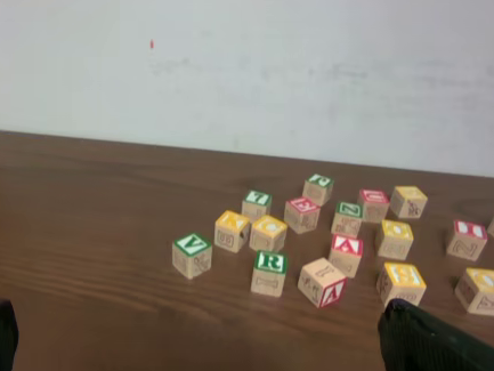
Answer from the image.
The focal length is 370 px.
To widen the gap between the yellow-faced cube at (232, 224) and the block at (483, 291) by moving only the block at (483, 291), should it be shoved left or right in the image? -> right
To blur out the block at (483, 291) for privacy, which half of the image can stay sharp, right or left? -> left
